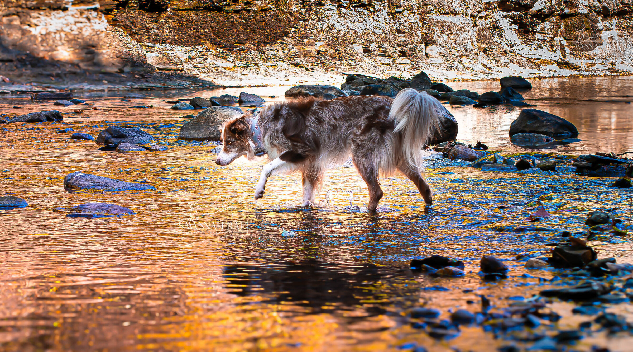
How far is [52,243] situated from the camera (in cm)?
451

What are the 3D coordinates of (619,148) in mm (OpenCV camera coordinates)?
(5739, -519, 9844)

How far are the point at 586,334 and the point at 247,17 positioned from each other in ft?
211

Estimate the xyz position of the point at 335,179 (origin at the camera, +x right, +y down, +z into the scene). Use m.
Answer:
(0.29, 0.06, 8.14)

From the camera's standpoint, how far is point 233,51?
55.4 metres

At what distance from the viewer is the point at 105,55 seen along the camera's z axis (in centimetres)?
4903

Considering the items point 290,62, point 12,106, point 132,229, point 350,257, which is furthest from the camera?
point 290,62

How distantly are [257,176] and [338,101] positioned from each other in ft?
6.77

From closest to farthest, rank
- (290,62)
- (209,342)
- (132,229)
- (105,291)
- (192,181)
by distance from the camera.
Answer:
(209,342) < (105,291) < (132,229) < (192,181) < (290,62)

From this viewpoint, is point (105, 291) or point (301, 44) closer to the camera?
point (105, 291)

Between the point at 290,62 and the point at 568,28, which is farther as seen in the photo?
the point at 568,28

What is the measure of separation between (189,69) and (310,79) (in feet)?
37.6

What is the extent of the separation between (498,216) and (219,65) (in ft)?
159

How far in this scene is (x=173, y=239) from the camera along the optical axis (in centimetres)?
475

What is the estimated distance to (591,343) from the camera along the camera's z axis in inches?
99.1

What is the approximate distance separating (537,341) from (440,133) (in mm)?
4704

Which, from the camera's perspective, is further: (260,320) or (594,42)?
(594,42)

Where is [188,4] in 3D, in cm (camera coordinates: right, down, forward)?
(-1540, -2066, 6266)

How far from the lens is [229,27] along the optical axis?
60.3 meters

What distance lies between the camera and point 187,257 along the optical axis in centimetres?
426

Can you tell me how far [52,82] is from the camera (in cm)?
4069

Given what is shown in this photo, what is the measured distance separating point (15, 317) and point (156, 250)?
1473 mm

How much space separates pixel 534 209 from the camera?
5.64 metres
